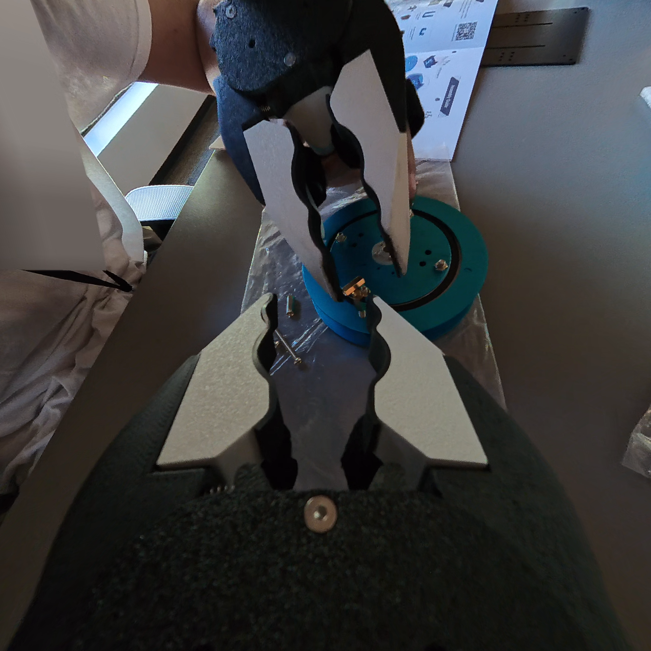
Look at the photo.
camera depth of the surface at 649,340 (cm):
15.4
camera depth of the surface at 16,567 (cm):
16.1
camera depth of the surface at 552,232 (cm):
19.8
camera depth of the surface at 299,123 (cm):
15.8
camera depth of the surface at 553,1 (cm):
34.9
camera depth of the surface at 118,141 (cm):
144.4
